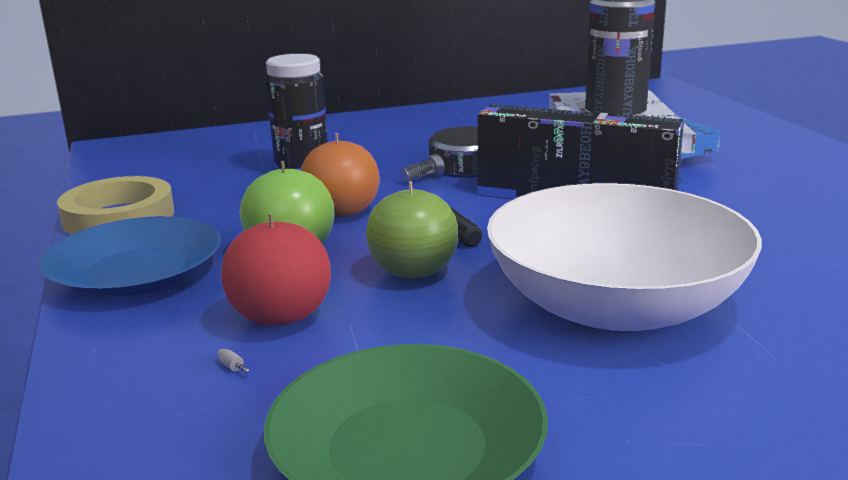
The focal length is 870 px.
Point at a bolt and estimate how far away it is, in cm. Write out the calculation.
Position in the image: (424, 169)
Edges: (400, 177), (443, 163)
Apparent size = √((443 - 400)² + (177 - 163)²) = 45 px
True size ≈ 5.0 cm
Distance = focal length · true size / apparent size = 870 · 5.0 / 45 = 96.7 cm
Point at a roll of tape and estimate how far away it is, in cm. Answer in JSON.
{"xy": [114, 196], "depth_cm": 88.9}
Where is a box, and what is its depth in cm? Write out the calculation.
Position in the image: (573, 150)
Edges: (478, 150), (679, 165)
Apparent size = √((679 - 478)² + (165 - 150)²) = 202 px
True size ≈ 19.3 cm
Distance = focal length · true size / apparent size = 870 · 19.3 / 202 = 83.1 cm
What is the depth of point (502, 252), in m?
0.612
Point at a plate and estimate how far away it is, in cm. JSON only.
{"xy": [130, 254], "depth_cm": 76.6}
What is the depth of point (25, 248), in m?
3.118
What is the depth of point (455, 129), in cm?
98.4
